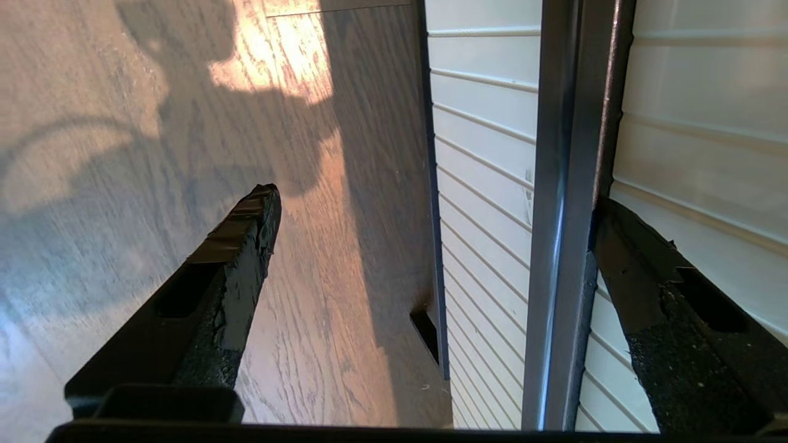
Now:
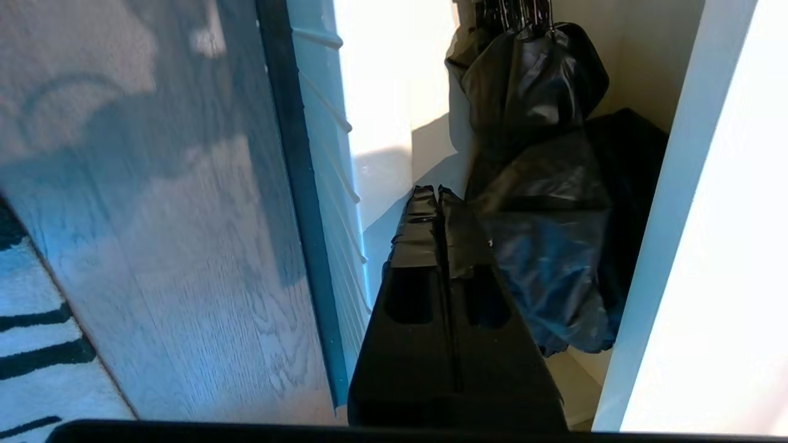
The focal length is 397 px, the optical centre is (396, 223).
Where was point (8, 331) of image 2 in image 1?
out of view
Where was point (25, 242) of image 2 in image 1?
out of view
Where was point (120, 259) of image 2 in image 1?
[52, 380]
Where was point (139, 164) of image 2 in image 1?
[66, 257]
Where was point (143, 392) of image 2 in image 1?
out of view
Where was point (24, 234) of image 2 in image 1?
out of view
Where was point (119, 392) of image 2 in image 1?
out of view
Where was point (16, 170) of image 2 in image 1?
out of view
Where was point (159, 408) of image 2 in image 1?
out of view
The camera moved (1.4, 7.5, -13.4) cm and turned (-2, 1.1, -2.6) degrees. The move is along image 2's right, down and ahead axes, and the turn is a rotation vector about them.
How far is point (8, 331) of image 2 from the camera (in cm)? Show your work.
Same point in image 1: out of view, so can't triangulate
Depth ~ 49.2 cm
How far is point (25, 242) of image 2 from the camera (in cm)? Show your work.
Same point in image 1: out of view, so can't triangulate
Depth ~ 45.9 cm
